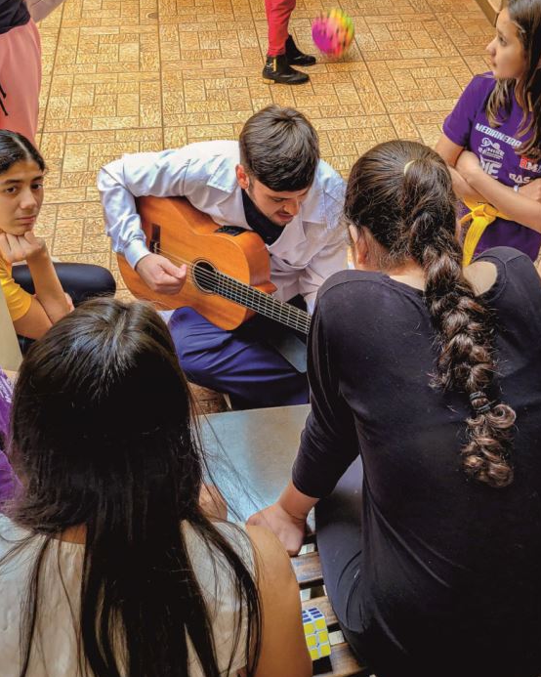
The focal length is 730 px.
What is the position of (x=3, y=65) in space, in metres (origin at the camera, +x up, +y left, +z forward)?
(1.00, 0.98, 2.68)

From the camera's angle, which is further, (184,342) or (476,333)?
(184,342)

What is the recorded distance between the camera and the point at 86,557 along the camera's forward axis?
1037 millimetres

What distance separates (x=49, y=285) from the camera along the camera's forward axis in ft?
7.70

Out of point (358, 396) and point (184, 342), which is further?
point (184, 342)

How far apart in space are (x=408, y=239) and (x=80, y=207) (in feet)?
7.96

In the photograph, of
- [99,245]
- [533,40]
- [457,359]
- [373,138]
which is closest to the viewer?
[457,359]

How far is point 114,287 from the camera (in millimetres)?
2742

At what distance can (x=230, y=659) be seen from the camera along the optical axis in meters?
1.14

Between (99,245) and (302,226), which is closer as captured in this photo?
(302,226)

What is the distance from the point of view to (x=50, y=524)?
1.05m

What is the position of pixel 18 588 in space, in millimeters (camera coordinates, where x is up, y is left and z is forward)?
(-346, 350, 1053)

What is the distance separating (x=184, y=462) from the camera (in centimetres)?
108

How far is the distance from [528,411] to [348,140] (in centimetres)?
290

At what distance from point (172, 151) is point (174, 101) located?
1.88 meters

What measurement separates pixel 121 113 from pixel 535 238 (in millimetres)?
2484

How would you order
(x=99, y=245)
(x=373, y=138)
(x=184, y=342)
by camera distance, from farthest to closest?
(x=373, y=138) > (x=99, y=245) > (x=184, y=342)

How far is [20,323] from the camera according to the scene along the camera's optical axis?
2350mm

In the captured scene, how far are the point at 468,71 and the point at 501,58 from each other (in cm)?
246

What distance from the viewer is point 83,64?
4404 millimetres

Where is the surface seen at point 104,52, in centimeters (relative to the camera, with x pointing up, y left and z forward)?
(179, 103, 453)

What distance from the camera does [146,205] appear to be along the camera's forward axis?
257cm

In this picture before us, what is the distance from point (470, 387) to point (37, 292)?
159cm
